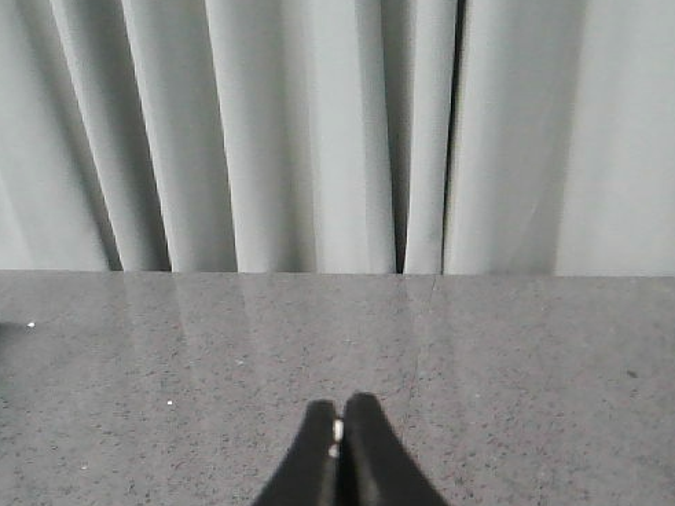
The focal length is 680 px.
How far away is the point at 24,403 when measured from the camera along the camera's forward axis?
562 mm

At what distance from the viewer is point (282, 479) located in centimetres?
8.5

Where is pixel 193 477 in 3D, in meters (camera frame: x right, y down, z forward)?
(-0.097, 0.152, 0.457)

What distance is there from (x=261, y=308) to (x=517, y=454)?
0.33 m

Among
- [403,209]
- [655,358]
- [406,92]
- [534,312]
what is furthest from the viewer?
[403,209]

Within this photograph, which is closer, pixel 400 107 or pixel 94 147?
pixel 400 107

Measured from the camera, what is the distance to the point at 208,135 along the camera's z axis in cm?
77.6

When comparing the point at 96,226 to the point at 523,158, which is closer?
the point at 523,158

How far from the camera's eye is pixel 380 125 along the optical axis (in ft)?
2.28

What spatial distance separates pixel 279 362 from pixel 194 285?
0.710 feet

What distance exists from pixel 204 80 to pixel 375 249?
266 millimetres

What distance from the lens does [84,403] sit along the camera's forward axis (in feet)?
1.82

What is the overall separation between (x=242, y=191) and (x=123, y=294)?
0.18m

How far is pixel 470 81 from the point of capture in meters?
0.66

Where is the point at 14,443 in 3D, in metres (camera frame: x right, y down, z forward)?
(-0.242, 0.143, 0.510)

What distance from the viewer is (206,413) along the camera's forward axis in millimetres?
527

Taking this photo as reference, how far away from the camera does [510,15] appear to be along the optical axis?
0.63 m

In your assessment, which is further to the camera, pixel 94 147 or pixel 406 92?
pixel 94 147

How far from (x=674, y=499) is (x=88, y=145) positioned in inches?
27.30

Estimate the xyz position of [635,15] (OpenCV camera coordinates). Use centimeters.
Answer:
(27.2, -21.6, 62.4)

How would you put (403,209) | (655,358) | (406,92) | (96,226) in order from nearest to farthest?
1. (655,358)
2. (406,92)
3. (403,209)
4. (96,226)

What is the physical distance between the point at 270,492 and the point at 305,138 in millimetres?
669

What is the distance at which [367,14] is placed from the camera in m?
0.65
